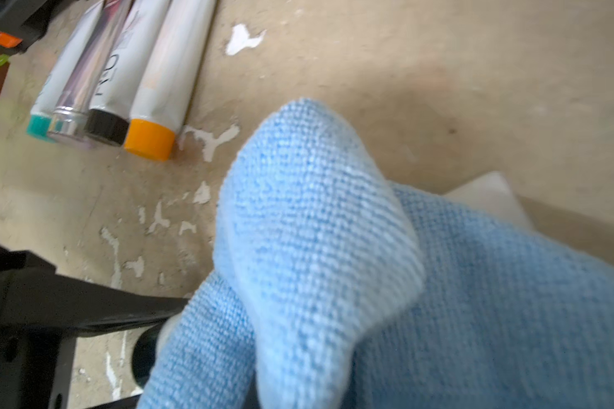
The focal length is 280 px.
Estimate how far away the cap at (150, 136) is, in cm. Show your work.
Real span ~ 2.2 cm
Edge pixels: (143, 157), (155, 123)
Span in pixels = sqrt((155 - 143)**2 + (157 - 123)**2) = 36 px
Depth = focal length * real span / span in pixels = 280 * 2.2 / 36 = 17.1 cm
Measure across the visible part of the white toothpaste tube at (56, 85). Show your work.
Real span ~ 15.2 cm
Edge pixels: (36, 137), (85, 12)
Span in pixels = sqrt((85 - 36)**2 + (137 - 12)**2) = 134 px
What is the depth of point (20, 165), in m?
0.368
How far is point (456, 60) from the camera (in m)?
0.114
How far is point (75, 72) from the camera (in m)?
0.258
